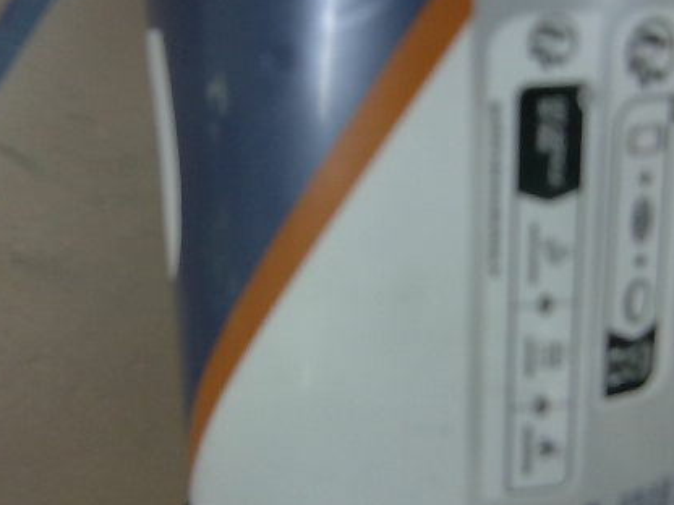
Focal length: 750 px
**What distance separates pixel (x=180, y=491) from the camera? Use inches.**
9.4 in.

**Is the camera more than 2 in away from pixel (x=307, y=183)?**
Yep.

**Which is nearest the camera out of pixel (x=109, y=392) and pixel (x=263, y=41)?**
Pixel (x=263, y=41).

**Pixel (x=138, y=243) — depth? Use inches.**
8.9 in.

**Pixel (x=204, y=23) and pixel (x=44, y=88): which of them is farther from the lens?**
Pixel (x=44, y=88).

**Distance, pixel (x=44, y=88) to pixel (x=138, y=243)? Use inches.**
2.1 in.

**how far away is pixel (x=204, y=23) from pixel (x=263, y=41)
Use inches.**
0.3 in.

